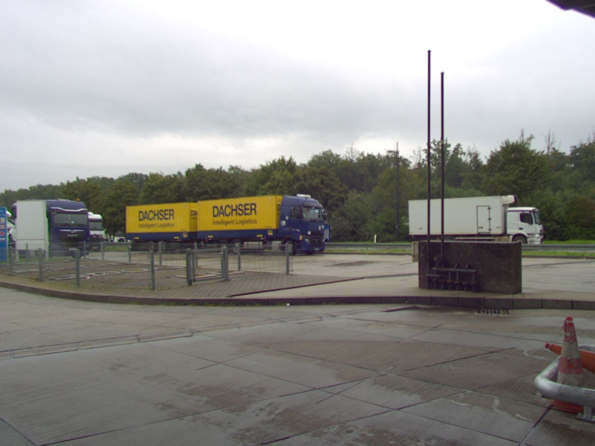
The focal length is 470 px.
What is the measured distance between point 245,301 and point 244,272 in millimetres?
6410

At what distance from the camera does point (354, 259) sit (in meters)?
26.7

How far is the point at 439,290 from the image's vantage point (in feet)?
33.2

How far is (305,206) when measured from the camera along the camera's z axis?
30.8m

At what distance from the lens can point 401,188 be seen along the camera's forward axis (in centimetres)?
4834

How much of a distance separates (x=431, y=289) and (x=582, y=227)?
36.3 meters

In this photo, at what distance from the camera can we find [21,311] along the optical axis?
32.8 ft

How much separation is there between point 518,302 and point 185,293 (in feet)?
23.4

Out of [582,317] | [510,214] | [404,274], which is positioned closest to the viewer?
[582,317]

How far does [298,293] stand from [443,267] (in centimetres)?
323

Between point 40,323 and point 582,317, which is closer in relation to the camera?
point 582,317

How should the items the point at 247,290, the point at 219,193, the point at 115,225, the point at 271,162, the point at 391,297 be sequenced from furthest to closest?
the point at 115,225 > the point at 219,193 > the point at 271,162 > the point at 247,290 > the point at 391,297

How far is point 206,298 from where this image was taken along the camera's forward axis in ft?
32.7

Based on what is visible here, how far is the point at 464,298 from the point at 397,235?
35460 millimetres

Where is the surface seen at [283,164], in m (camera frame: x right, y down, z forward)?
(-1.66, -6.87, 56.82)

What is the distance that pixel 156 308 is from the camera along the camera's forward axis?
995 centimetres

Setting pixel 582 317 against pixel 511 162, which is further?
pixel 511 162

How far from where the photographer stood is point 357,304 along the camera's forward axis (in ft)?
31.0

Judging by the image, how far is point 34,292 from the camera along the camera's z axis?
1287 centimetres

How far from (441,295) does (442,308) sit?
64 cm

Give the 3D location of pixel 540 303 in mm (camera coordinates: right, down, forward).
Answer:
(4568, 1462, 8578)

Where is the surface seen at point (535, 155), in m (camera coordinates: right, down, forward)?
(21.45, -5.96, 41.21)

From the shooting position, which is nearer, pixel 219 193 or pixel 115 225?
pixel 219 193
